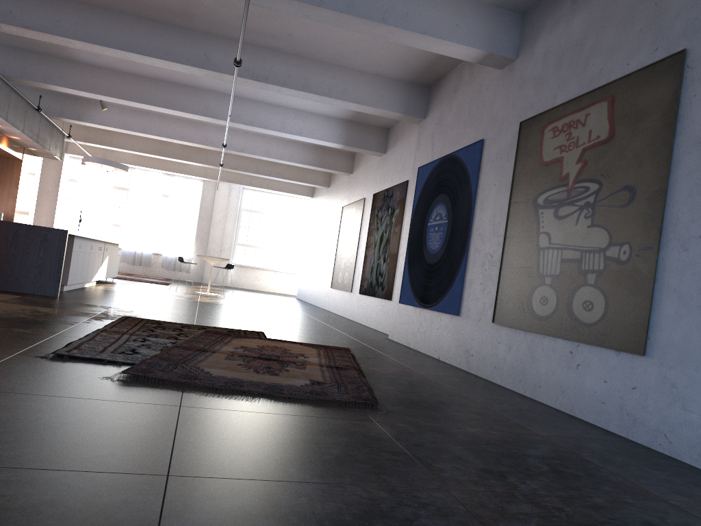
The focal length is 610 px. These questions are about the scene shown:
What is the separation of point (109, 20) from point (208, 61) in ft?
4.46

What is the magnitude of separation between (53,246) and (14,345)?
4732 millimetres

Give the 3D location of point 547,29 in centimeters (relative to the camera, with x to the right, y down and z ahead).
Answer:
(172, -247, 607)

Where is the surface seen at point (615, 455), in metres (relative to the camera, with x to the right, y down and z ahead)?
(1.42, 1.06, 3.60)

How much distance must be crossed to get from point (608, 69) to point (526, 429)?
119 inches

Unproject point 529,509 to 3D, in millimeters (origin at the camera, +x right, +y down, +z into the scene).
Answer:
(607, 925, 2400)

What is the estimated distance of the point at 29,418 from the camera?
266 centimetres

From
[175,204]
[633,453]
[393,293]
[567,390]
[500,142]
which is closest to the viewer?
[633,453]

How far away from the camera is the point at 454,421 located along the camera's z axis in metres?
3.90

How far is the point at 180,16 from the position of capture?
316 inches

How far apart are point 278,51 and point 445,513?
26.1 feet

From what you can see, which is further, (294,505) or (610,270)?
(610,270)

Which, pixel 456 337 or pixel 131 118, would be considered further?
pixel 131 118

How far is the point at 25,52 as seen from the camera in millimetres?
10479

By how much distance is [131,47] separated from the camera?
826 cm

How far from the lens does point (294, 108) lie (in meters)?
11.7

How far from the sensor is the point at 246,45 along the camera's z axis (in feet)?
28.4

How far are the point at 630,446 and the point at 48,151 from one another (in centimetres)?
1363

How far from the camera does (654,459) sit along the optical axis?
3636mm

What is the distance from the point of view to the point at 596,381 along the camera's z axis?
15.0 ft

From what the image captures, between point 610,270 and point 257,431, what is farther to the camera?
point 610,270

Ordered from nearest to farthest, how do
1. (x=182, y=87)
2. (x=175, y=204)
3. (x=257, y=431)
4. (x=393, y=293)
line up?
(x=257, y=431) < (x=393, y=293) < (x=182, y=87) < (x=175, y=204)

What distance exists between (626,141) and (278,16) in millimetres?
4873
